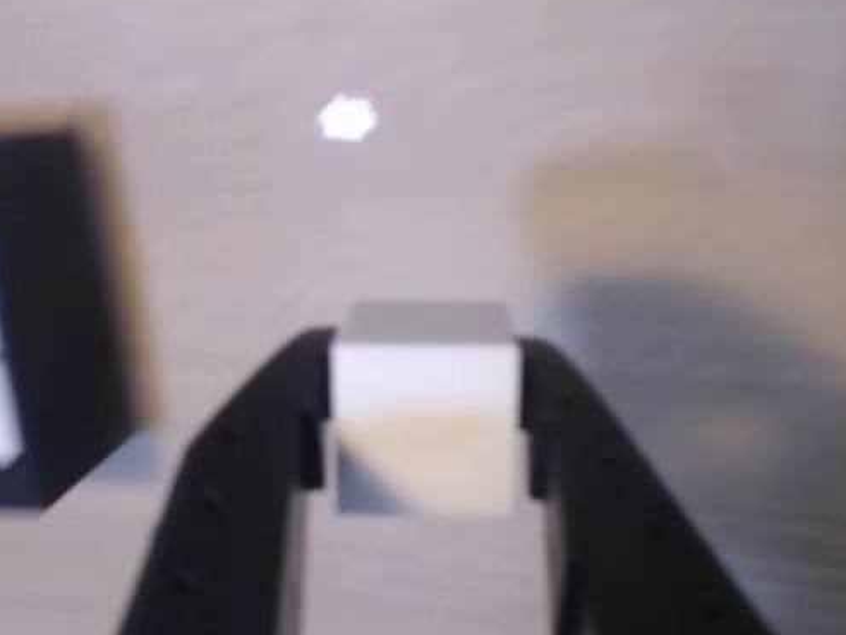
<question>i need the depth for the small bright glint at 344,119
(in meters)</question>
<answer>Close to 0.190 m.</answer>
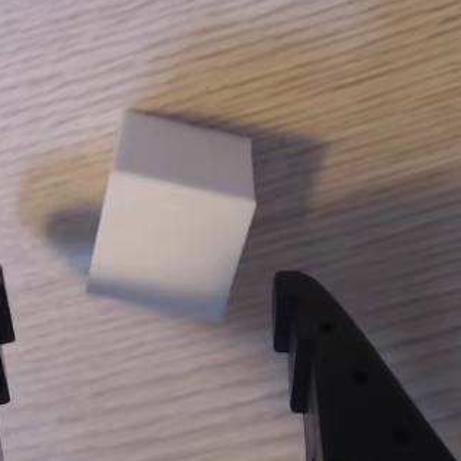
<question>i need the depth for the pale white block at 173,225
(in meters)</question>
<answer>Close to 0.112 m.</answer>
